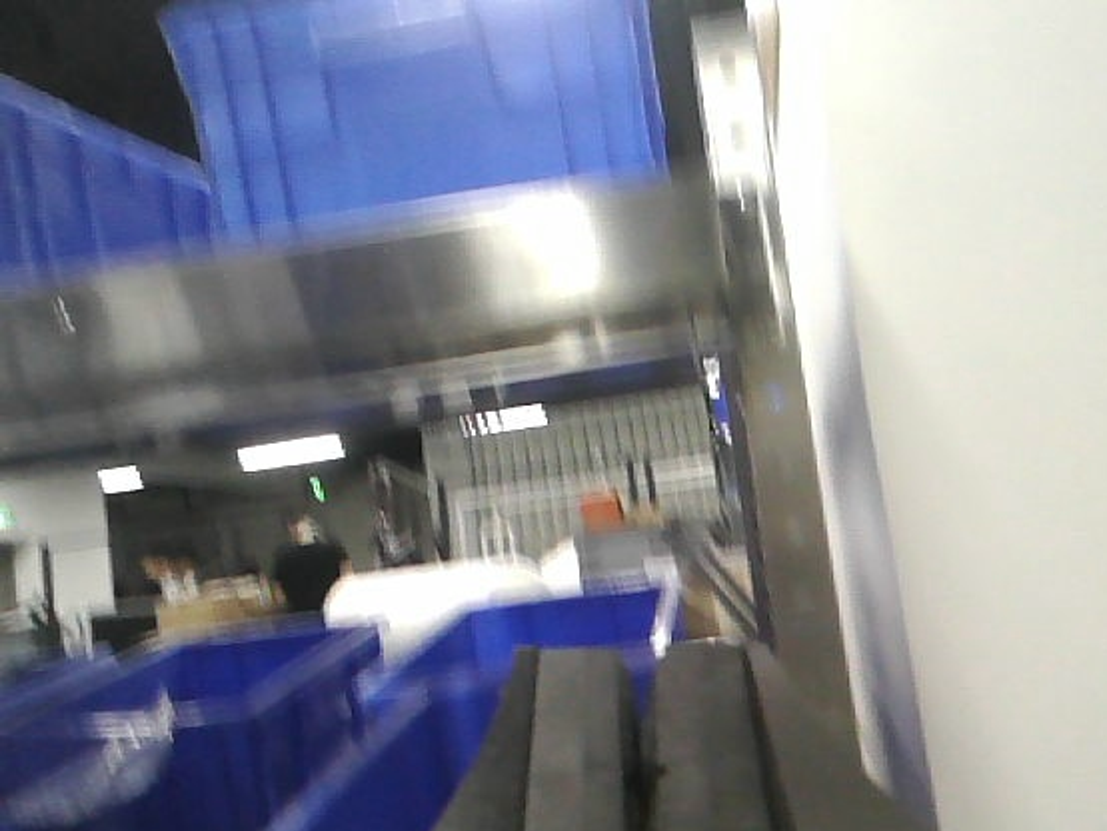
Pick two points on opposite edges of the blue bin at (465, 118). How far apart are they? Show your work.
Actual size ~ 32.4 cm
Opposite edges: (196, 118), (660, 118)
Size in pixels = 660 - 196 = 464 px
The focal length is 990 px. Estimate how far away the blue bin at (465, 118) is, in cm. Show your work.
Depth = focal length * actual size / size in pixels = 990 * 32.4 / 464 = 69.1 cm
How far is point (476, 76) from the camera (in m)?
0.703
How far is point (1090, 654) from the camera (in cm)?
74.4
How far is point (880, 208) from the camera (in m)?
0.716
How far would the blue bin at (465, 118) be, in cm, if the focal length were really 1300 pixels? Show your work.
Depth = focal length * actual size / size in pixels = 1300 * 32.4 / 464 = 90.8 cm
